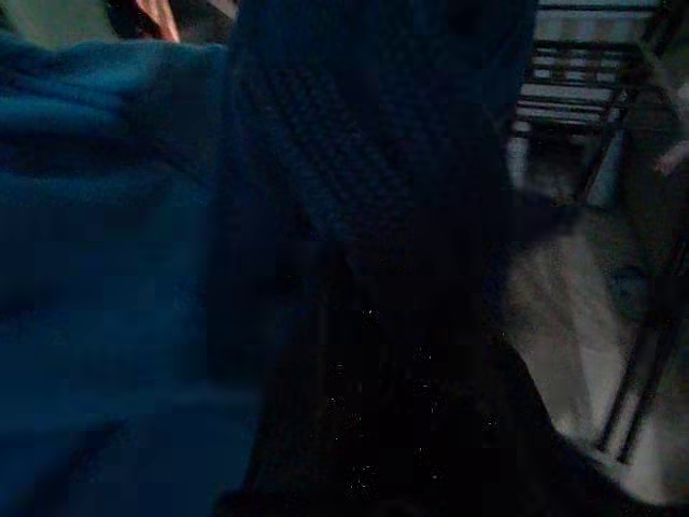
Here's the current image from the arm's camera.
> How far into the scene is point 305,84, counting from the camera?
0.064 m.
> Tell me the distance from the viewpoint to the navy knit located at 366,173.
0.062 m.
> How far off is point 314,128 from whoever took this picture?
0.063 m.
